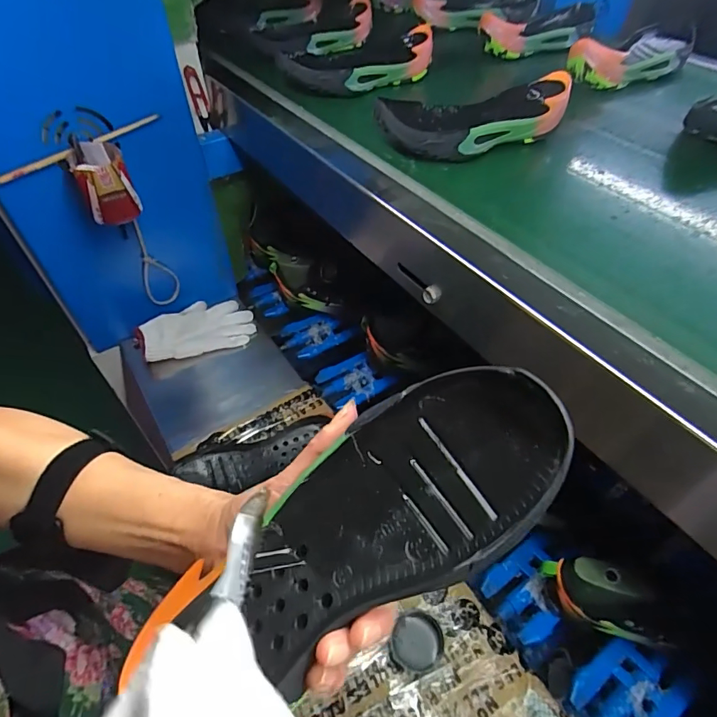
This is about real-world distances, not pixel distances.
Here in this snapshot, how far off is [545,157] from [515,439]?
45.5 centimetres

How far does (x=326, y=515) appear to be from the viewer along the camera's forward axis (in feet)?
0.812

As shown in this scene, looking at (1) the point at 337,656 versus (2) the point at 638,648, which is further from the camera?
(2) the point at 638,648

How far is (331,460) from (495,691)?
424 millimetres

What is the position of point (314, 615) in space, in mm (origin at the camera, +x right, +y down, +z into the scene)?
(-22, 127, 223)

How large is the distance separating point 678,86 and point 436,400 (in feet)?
2.399

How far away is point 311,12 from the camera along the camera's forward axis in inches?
31.29

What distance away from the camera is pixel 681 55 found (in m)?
0.647

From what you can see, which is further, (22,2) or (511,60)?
(511,60)

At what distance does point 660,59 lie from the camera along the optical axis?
0.635 meters

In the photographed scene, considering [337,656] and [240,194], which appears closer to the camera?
[337,656]

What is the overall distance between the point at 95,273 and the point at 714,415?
32.61 inches

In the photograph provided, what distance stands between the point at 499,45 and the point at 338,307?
498mm

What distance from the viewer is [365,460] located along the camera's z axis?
0.247 meters

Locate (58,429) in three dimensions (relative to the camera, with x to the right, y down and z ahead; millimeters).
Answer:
(-215, 51, 324)

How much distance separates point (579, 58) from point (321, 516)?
27.45 inches

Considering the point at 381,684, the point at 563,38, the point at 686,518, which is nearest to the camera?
the point at 381,684

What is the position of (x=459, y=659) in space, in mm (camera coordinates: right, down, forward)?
(114, 341, 511)

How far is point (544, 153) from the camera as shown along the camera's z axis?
545mm

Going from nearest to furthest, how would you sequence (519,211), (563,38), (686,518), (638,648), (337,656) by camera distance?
(337,656)
(519,211)
(638,648)
(686,518)
(563,38)

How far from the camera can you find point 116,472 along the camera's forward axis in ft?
0.989

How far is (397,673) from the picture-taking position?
0.499 metres

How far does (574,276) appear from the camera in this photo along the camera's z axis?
0.368 meters
